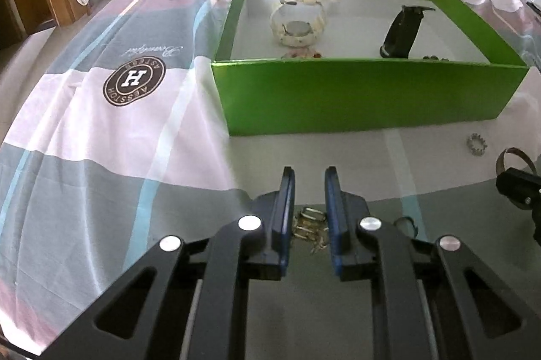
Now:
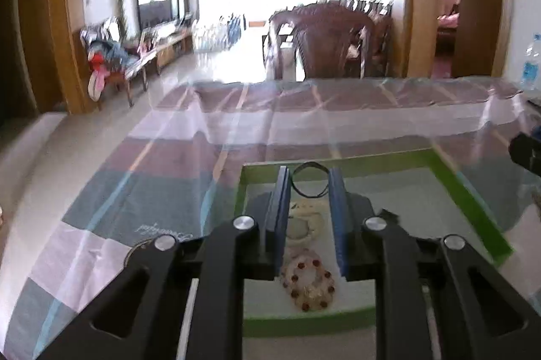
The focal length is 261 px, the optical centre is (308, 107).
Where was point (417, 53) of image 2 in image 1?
out of view
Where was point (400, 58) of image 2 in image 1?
out of view
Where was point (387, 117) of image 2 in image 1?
out of view
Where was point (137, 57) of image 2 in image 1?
out of view
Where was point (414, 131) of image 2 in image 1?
out of view
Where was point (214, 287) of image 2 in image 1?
on the gripper
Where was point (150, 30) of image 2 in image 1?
out of view
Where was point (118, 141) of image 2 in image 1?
hidden
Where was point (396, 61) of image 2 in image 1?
out of view
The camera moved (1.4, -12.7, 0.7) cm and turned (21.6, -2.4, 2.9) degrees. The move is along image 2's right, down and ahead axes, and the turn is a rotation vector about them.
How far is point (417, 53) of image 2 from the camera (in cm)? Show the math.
In image 1: out of view, so can't triangulate
Depth ≈ 226.0 cm
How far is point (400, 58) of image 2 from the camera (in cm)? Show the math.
In image 1: out of view, so can't triangulate
Depth ≈ 236.5 cm
